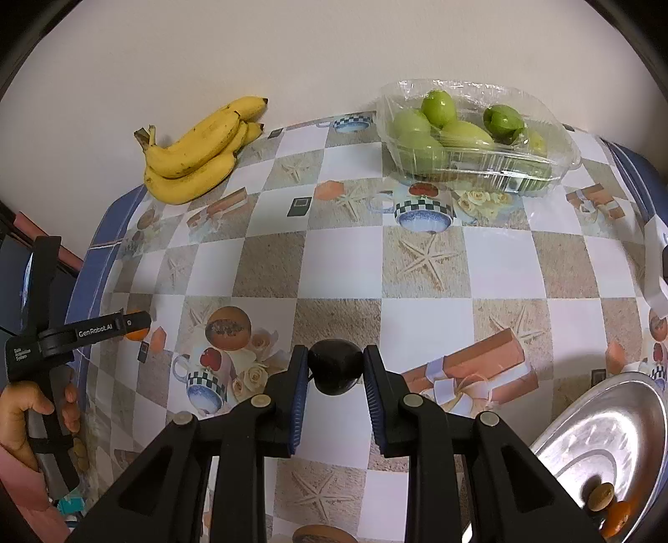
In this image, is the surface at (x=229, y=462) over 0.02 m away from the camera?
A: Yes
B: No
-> A
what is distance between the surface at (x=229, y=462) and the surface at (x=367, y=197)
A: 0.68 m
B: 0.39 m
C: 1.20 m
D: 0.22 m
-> D
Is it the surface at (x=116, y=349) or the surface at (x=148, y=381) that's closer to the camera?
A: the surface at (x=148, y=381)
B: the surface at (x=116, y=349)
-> A
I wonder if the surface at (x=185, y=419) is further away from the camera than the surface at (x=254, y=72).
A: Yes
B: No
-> B
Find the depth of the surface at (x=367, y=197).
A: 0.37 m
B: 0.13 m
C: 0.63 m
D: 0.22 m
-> D
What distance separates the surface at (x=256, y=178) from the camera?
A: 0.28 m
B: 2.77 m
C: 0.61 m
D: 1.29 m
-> A
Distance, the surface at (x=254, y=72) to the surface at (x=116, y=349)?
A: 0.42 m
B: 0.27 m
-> A
